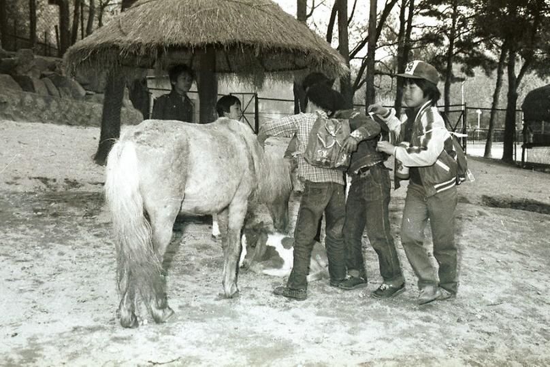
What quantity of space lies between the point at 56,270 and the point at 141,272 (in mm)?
1932

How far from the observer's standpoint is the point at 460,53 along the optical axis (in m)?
23.7

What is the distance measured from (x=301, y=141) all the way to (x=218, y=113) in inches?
58.4

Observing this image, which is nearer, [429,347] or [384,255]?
[429,347]

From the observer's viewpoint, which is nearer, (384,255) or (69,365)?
(69,365)

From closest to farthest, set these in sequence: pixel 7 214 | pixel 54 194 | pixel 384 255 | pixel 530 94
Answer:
pixel 384 255 → pixel 7 214 → pixel 54 194 → pixel 530 94

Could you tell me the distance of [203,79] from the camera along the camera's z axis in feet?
23.2

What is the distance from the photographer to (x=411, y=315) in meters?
4.41

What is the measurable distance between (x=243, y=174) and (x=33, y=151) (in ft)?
26.0

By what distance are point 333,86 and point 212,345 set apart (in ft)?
25.0

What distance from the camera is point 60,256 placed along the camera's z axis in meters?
5.77

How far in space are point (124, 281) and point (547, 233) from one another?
6.76 metres

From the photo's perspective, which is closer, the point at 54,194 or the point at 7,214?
the point at 7,214

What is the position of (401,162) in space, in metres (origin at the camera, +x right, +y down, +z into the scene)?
(1.03, -0.17, 4.43)

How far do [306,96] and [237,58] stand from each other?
129 inches

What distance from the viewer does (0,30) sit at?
24.1 m

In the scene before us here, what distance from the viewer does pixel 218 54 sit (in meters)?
7.75

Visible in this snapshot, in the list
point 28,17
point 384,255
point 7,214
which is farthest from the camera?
point 28,17

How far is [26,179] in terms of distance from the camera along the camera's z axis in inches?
370

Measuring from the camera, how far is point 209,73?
23.2ft

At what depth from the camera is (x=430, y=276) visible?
15.2 feet

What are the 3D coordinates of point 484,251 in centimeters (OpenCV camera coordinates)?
(263, 86, 685)

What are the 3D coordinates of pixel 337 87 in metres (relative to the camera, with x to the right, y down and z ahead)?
(1.29, -1.97, 11.13)
